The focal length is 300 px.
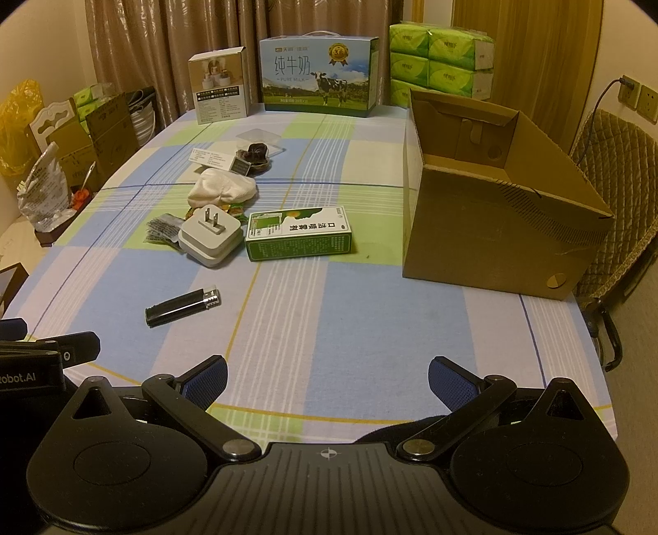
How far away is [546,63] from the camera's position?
53.4 centimetres

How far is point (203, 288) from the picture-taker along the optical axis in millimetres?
312

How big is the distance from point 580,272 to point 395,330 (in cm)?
22.6

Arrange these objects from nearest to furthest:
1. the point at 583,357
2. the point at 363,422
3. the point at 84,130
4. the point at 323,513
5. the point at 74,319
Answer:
1. the point at 323,513
2. the point at 363,422
3. the point at 583,357
4. the point at 74,319
5. the point at 84,130

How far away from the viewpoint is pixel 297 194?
433 millimetres

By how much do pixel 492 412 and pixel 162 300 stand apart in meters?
0.32

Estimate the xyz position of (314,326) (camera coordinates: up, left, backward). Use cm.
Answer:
(-3.7, 1.2, -27.9)

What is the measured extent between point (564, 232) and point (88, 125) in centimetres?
143.4

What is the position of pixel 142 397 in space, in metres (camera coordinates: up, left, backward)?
(-0.033, 0.055, -0.075)

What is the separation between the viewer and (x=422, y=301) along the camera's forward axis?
11.73 inches

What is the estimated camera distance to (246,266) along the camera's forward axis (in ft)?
1.09

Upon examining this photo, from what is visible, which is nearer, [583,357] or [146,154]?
[583,357]

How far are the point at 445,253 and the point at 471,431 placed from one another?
24.3 cm

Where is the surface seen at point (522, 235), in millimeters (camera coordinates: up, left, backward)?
(47, -182, -245)

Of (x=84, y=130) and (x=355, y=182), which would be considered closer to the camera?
(x=355, y=182)

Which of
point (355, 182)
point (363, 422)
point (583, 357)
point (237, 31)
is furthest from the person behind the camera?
point (237, 31)

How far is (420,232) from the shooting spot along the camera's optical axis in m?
0.27

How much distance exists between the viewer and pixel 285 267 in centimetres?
33.1

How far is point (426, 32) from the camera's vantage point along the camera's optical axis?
508mm

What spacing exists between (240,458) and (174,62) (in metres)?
1.87

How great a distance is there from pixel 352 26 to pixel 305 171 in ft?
4.17

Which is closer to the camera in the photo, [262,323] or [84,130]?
[262,323]

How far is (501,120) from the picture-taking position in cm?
42.9
